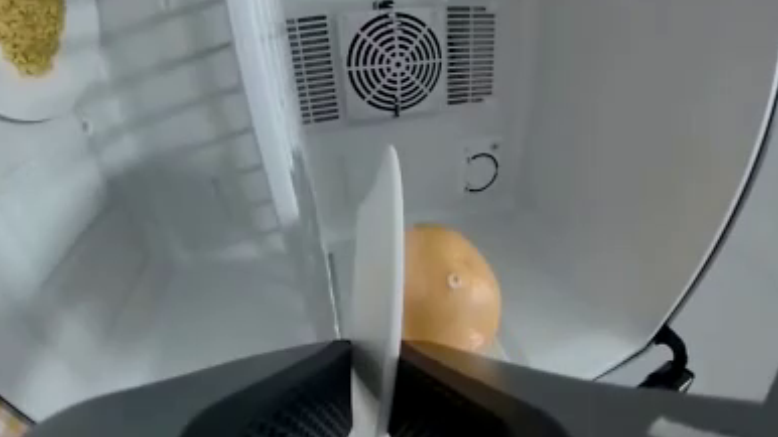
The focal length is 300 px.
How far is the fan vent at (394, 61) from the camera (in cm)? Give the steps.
Real size ≈ 8.0 cm
Opposite edges: (365, 101), (424, 22)
Size in pixels = √((424 - 365)² + (101 - 22)²) = 99 px
Depth = focal length × real size / size in pixels = 300 × 8.0 / 99 = 24.2 cm
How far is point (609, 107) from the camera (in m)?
0.182
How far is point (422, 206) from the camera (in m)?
0.315
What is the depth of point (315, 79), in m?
0.227
